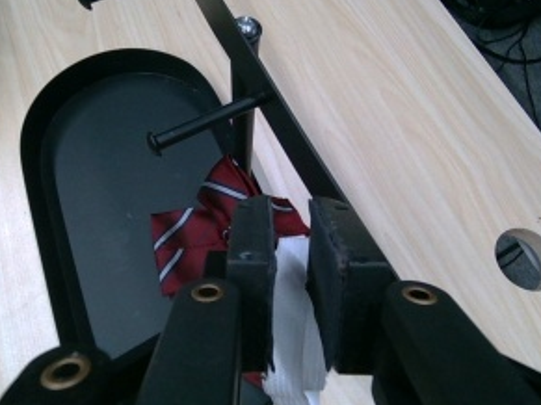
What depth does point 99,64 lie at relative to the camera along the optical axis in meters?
0.33

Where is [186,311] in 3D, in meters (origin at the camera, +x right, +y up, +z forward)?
(-0.014, -0.018, 0.065)

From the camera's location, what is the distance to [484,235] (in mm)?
328

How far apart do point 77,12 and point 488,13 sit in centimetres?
154.8

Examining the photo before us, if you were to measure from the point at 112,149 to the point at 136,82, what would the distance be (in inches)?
2.63

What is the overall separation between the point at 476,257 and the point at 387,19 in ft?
0.80

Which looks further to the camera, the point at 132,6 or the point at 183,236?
the point at 132,6

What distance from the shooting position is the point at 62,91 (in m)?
0.32

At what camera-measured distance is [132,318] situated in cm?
27.4

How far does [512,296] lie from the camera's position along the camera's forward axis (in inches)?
12.27

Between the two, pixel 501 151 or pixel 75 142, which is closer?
pixel 75 142

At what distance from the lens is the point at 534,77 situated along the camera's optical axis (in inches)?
57.59

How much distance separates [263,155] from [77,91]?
6.51 inches

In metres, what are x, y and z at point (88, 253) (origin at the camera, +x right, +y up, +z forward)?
(-0.133, -0.037, 0.288)

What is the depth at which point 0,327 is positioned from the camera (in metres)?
0.27

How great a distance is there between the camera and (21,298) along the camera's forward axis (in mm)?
274

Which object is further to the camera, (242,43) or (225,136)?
(225,136)

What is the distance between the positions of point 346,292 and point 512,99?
15.42 inches

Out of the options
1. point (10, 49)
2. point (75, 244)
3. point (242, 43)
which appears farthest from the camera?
point (10, 49)

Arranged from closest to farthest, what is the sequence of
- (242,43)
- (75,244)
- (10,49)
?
1. (242,43)
2. (75,244)
3. (10,49)

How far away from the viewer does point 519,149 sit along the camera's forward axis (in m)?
0.36

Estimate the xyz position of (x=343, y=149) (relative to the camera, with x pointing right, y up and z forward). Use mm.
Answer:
(60, 45, 344)

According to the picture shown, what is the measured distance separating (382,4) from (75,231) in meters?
0.36
